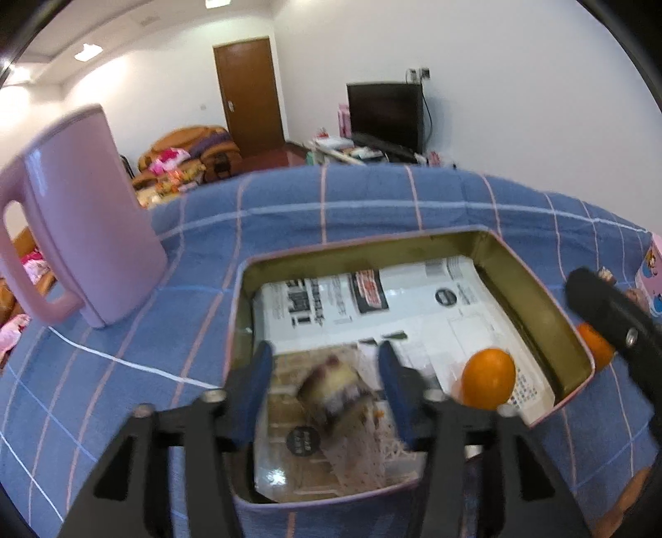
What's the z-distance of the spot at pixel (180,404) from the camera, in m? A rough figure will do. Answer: 0.14
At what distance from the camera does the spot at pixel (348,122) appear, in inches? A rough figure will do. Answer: 71
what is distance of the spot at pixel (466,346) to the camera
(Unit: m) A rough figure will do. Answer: 0.15
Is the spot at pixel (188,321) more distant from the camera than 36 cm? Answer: No
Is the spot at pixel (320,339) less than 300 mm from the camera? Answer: Yes
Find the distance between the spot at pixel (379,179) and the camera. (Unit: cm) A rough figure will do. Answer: 23
